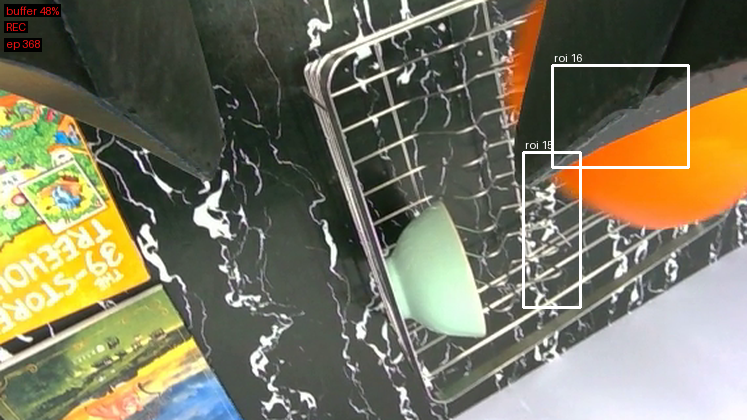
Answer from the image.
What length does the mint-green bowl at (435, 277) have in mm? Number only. 98
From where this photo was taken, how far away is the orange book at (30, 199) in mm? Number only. 337
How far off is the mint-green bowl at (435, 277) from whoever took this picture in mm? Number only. 395
